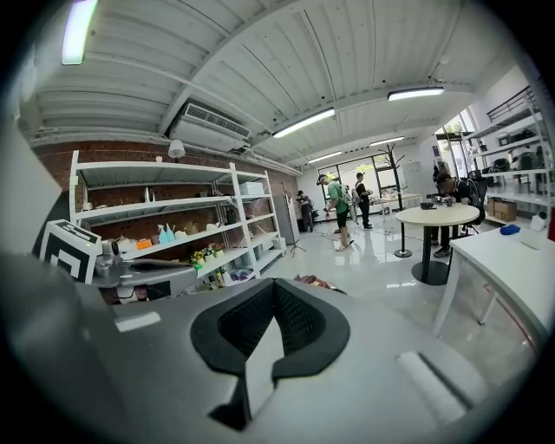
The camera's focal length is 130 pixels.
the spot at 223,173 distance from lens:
6 ft
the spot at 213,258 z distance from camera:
6 ft
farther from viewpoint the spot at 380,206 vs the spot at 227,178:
the spot at 380,206
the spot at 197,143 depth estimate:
6 ft
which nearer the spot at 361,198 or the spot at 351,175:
the spot at 361,198
